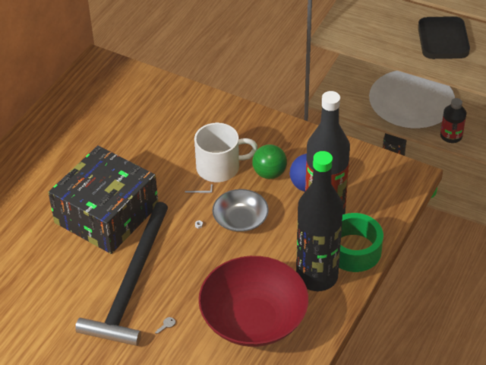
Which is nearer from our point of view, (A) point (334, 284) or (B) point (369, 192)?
(A) point (334, 284)

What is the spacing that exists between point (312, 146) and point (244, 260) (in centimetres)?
23.3

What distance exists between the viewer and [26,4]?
226.0 cm

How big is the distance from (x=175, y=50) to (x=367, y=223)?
1.92 metres

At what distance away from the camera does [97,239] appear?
6.987 feet

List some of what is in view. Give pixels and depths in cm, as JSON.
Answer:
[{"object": "bowl", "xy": [240, 210], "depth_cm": 219.9}]

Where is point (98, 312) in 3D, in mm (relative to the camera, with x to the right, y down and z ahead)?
(-253, 228, 2048)

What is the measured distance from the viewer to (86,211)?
6.861 feet

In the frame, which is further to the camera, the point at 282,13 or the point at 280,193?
the point at 282,13

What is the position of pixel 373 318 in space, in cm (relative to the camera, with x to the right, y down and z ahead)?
(35.2, 36.6, 316.1)

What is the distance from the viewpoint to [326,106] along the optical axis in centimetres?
197.0

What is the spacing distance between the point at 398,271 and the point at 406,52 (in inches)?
24.07

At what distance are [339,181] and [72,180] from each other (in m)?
0.49

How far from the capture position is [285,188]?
2240mm

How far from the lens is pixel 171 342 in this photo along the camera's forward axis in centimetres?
200.3

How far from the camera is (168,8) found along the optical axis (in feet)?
13.36

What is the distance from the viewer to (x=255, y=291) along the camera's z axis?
2.07 metres
